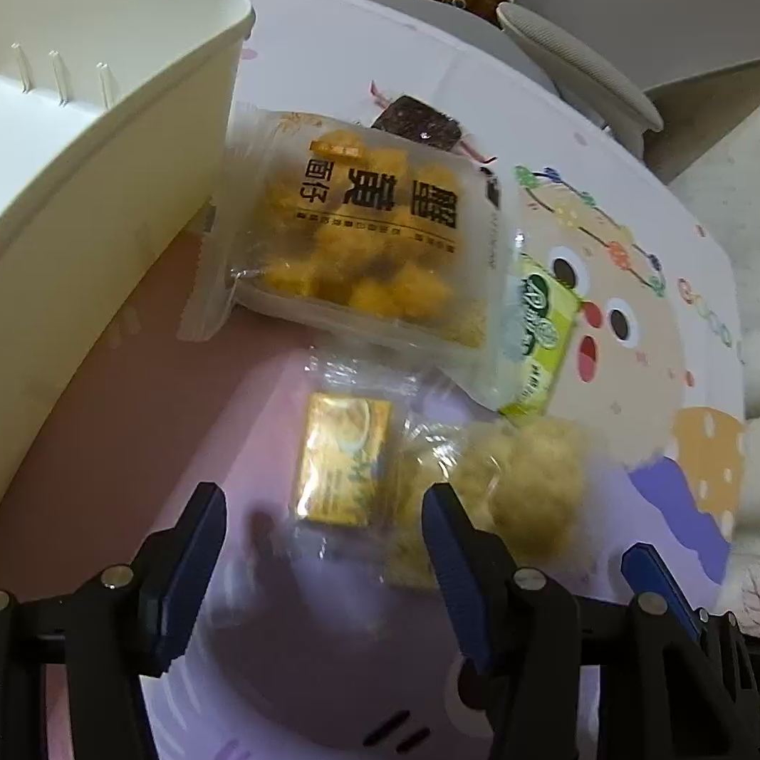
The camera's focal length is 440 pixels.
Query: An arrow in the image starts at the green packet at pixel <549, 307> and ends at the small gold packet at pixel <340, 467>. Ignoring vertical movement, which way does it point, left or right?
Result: left
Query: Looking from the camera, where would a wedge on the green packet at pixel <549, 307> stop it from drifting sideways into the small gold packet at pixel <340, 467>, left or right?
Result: left
